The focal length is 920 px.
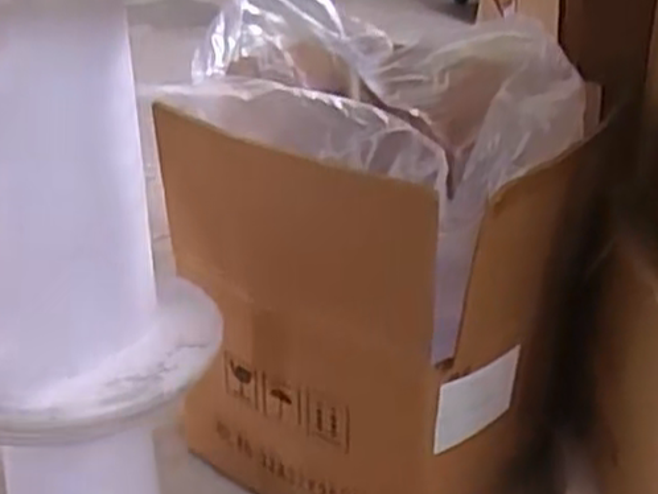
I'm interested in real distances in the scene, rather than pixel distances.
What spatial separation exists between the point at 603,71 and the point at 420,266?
44.7cm

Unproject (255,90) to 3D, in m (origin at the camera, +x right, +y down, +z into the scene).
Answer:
(-0.065, -0.139, 0.819)

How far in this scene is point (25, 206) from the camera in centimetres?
65.0

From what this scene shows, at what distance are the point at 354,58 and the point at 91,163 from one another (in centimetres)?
48.6

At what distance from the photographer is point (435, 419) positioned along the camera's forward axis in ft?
2.596

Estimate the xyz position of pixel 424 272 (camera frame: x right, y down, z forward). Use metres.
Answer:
(0.075, 0.020, 0.720)

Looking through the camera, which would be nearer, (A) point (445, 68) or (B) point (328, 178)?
(B) point (328, 178)

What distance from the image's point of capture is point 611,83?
1.022 meters

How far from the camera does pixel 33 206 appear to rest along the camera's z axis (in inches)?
25.61

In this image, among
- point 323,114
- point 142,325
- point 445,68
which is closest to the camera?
point 142,325

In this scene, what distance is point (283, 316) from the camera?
0.836 m

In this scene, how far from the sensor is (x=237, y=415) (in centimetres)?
93.8

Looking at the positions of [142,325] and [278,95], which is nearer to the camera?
[142,325]

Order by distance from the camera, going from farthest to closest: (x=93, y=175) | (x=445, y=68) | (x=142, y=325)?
(x=445, y=68) > (x=142, y=325) > (x=93, y=175)

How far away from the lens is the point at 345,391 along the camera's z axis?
0.824 meters

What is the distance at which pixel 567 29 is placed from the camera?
3.307 ft

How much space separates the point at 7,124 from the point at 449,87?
1.670 feet

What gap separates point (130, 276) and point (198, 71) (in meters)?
0.277

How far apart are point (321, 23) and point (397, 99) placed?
0.119 m

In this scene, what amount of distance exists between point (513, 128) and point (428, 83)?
302 millimetres

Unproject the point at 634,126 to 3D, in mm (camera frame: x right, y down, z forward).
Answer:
(326, -129, 966)

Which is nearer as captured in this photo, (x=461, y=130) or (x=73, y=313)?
(x=73, y=313)

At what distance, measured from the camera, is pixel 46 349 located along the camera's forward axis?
716 millimetres
